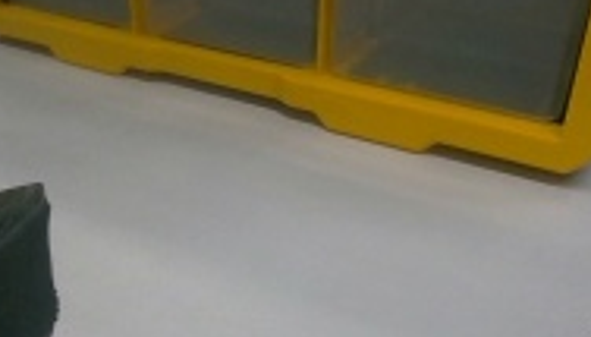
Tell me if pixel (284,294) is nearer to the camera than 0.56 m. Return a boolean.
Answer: True
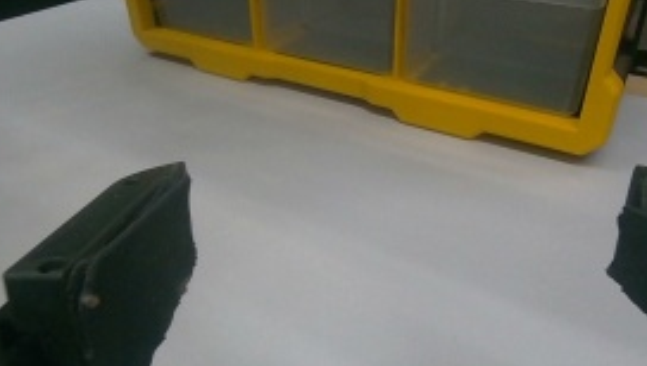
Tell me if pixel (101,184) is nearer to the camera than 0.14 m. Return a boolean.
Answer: False
